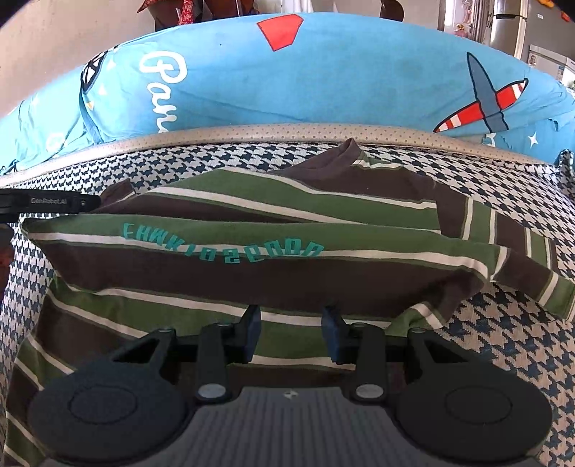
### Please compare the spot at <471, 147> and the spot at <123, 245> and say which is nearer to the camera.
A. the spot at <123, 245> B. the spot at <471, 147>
A

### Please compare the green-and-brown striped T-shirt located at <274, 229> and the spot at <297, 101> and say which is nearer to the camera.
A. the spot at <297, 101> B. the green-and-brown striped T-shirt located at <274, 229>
B

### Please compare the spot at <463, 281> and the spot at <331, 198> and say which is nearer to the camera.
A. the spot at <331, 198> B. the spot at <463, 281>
B

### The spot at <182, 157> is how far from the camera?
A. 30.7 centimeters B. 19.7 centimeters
A

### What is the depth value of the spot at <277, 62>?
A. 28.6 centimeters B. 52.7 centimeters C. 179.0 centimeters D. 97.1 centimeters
A

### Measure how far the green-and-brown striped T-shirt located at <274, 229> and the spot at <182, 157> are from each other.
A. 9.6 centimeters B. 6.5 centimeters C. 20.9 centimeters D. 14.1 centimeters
C

